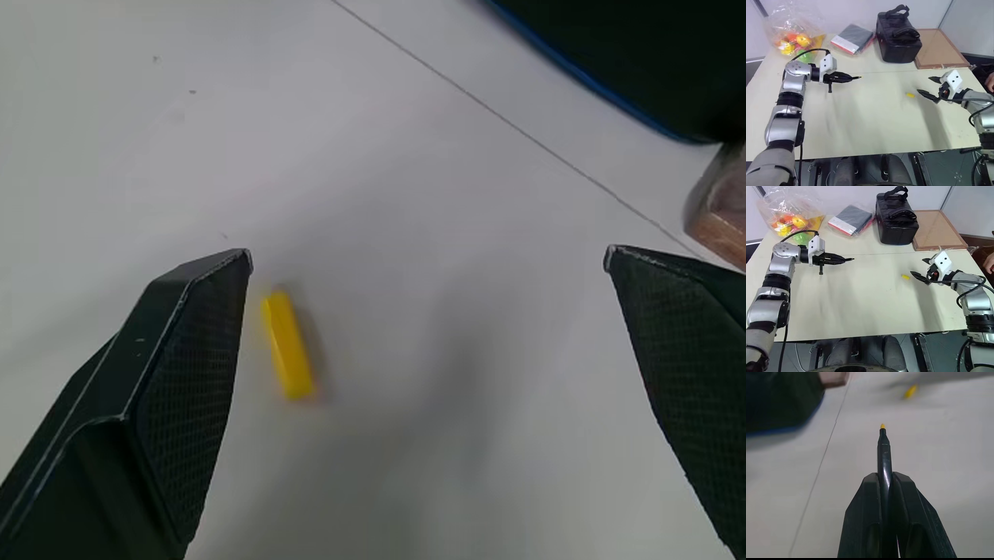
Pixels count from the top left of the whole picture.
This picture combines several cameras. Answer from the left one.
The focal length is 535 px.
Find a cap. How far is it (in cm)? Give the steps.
Pixel: (285, 344)
Endpoints: (271, 349), (306, 340)
Size in the image = sqrt((306 - 271)**2 + (349 - 340)**2) = 36 px
Actual size ~ 1.2 cm
Distance = focal length * actual size / size in the image = 535 * 1.2 / 36 = 17.8 cm
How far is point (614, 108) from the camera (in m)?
0.33
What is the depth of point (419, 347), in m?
0.19
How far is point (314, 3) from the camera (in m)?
0.31
